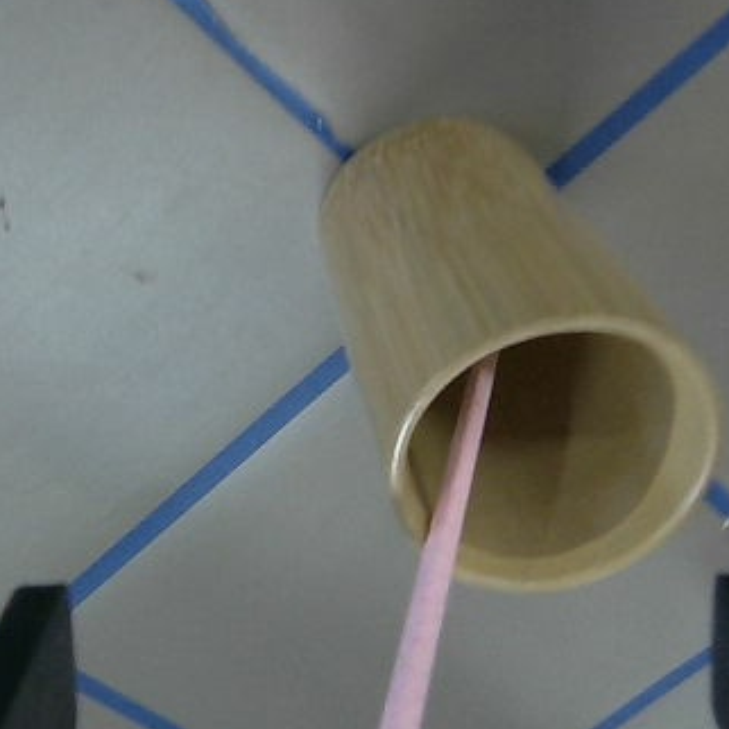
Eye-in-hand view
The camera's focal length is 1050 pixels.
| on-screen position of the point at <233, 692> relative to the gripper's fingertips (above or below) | Below. |
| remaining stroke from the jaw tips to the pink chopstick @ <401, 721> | 33 millimetres. |
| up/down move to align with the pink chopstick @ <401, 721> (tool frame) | Down: 38 millimetres. |
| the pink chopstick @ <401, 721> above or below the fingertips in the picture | Below. |
